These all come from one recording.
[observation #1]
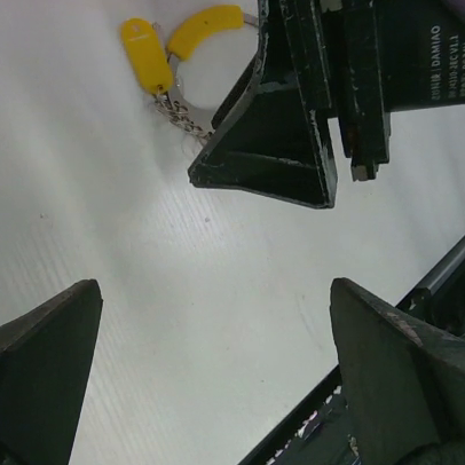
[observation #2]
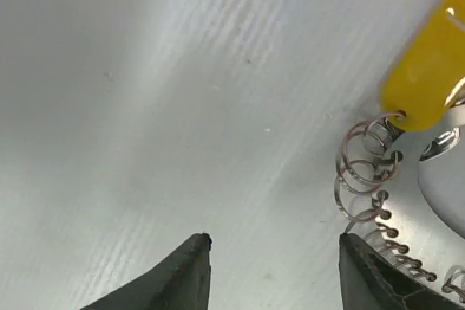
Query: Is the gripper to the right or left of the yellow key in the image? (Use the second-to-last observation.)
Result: right
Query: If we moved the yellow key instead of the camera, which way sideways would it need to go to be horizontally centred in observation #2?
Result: left
